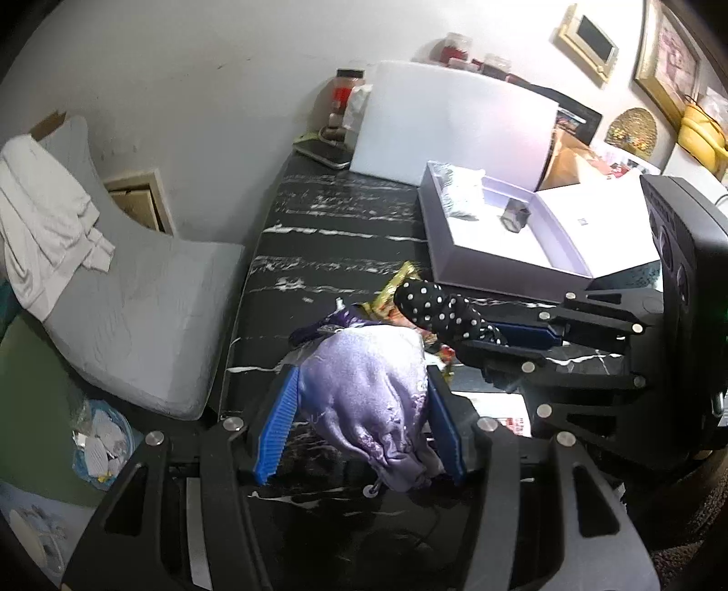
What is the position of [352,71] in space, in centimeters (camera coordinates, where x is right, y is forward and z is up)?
(-1.5, 44.7, 46.1)

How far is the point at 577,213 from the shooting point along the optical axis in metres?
0.35

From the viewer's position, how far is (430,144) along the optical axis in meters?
0.42

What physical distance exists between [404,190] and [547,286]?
0.900 feet

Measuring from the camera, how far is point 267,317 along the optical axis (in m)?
0.25

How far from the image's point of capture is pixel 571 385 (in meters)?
0.09

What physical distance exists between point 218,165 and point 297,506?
768 mm

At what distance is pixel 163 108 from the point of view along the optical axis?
46.8cm

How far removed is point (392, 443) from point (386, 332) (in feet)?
0.15

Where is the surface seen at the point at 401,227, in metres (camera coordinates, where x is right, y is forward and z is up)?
(0.056, 0.371, 0.089)

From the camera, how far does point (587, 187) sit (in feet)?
1.22

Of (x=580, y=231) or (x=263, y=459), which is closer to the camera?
(x=263, y=459)

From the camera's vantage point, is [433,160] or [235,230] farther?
[235,230]

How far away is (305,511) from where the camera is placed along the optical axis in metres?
0.15

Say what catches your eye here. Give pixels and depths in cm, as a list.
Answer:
- black marble table [328,218]: 36.3 cm
- lilac satin pouch [369,400]: 9.5 cm
- white board [451,123]: 40.1 cm

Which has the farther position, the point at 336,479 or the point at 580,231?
the point at 580,231

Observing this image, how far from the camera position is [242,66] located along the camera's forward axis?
43.9 centimetres

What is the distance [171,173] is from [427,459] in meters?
0.88
